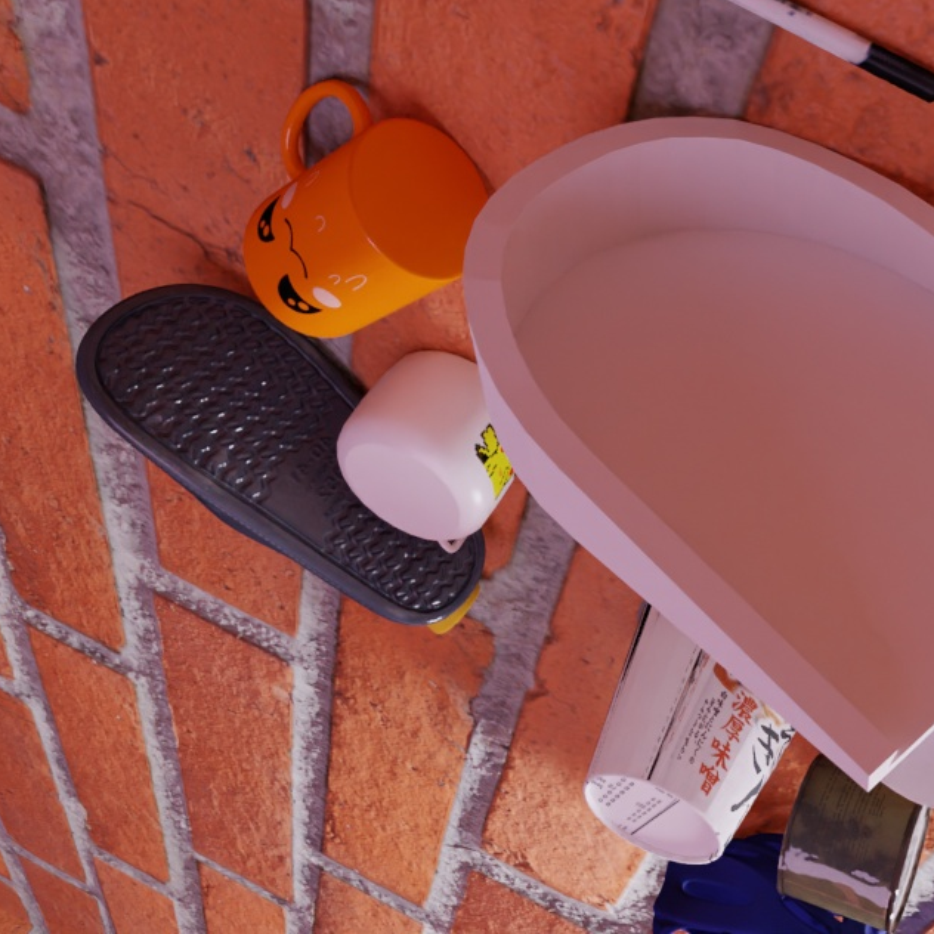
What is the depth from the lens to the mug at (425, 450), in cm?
75.9
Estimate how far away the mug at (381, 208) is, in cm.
64.2
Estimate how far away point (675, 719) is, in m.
0.736
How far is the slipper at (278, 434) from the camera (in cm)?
80.8
